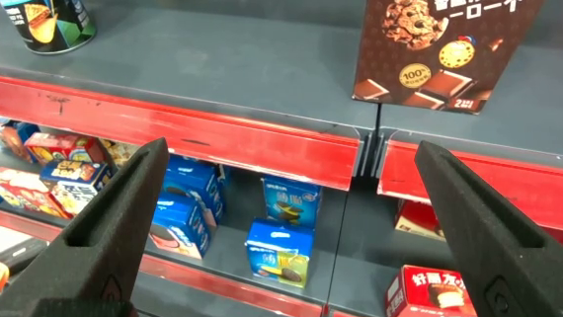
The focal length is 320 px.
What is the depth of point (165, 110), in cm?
26.5
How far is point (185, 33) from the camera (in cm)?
33.1
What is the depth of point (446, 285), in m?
0.446
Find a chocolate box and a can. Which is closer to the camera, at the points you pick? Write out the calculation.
Chocolate box: at (444, 28), depth ≈ 19.2 cm
Can: at (42, 5), depth ≈ 28.6 cm
Compare the depths: 19.2 < 28.6
Answer: chocolate box
